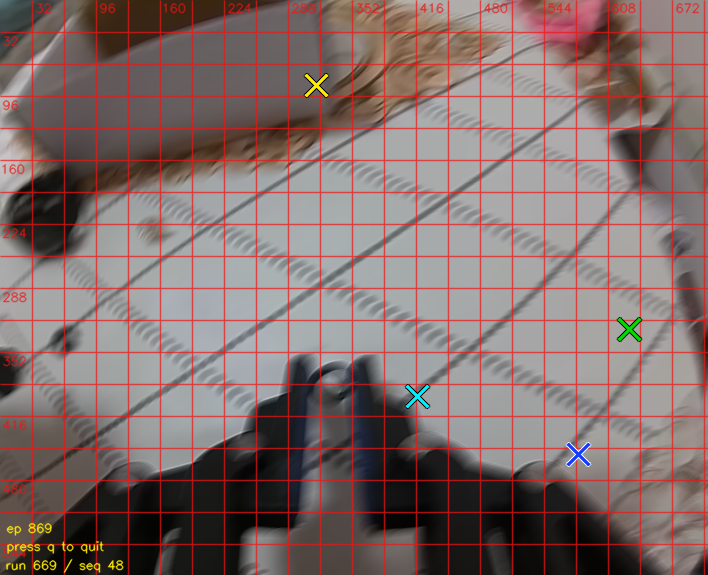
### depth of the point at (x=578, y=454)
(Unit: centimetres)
12.4 centimeters

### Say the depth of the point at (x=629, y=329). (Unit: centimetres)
14.0 centimeters

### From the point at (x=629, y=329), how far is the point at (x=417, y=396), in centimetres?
10.0 centimeters

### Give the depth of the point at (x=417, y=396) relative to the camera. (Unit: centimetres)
13.9 centimeters

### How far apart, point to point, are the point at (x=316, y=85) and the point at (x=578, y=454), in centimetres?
20.5 centimeters

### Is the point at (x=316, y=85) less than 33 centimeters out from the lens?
Yes

